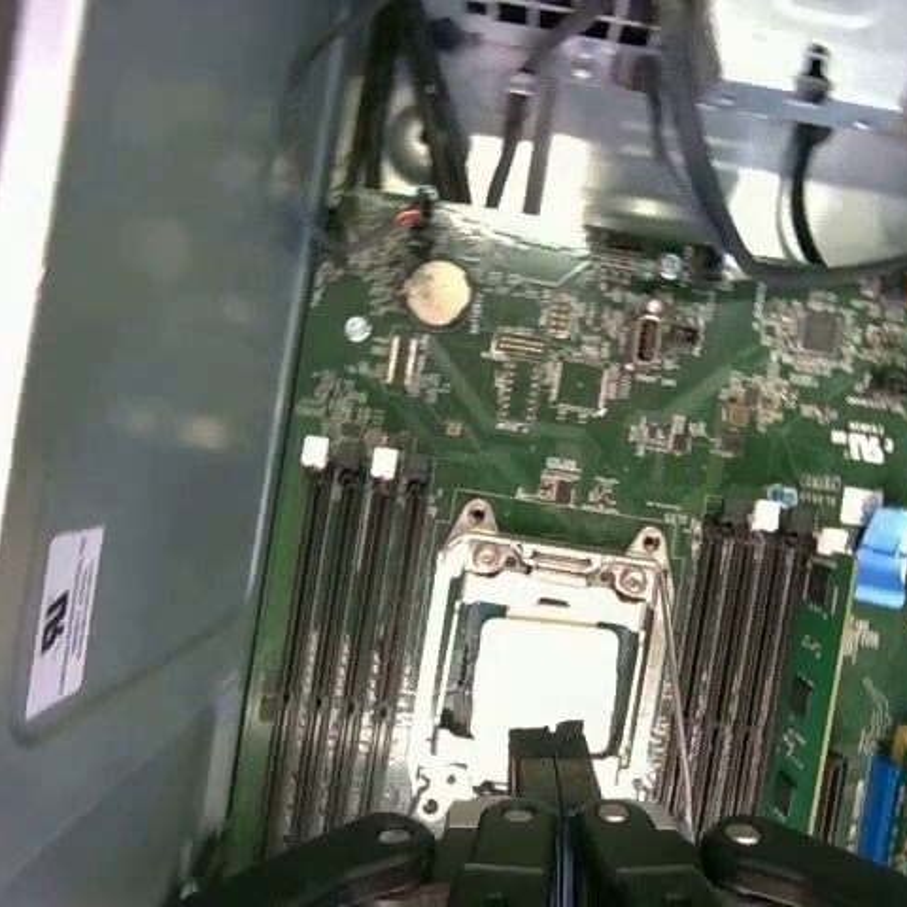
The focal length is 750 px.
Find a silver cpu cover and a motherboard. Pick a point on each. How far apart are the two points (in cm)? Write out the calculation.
Silver cpu cover: at (545, 633), depth ≈ 22.9 cm
Motherboard: at (771, 537), depth ≈ 22.9 cm
Difference in the image plane ≈ 7.5 cm
Depth difference = 22.9 − 22.9 = 0.0 cm
Straight-line distance = √(difference in the image plane² + depth difference²) = √(7.5² + 0.0²) = 7.5 cm
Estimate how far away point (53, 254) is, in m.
0.089
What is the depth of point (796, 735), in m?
0.223
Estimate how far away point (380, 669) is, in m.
0.234
